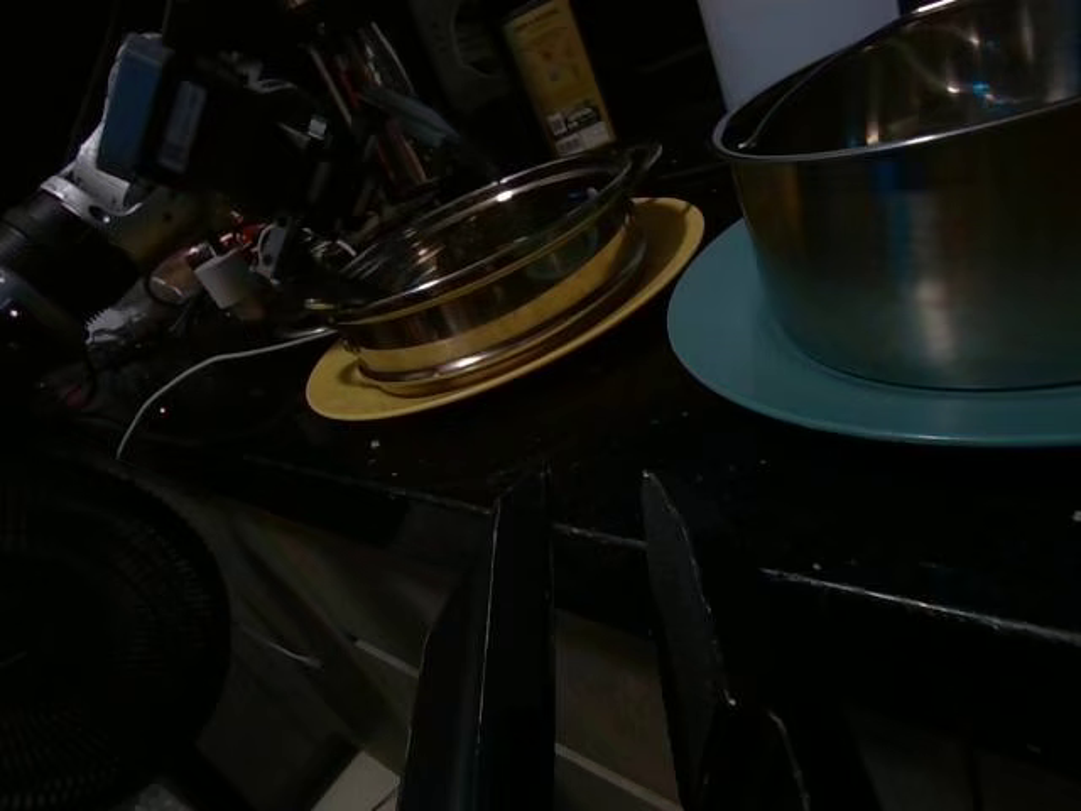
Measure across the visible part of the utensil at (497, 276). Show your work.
Physical span: about 13.7 cm
Edges: (348, 344), (634, 214)
Span in pixels = sqrt((634 - 348)^2 + (344 - 214)^2) = 314 px
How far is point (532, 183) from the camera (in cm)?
37.3
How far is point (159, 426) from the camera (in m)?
0.436
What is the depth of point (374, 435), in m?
0.303
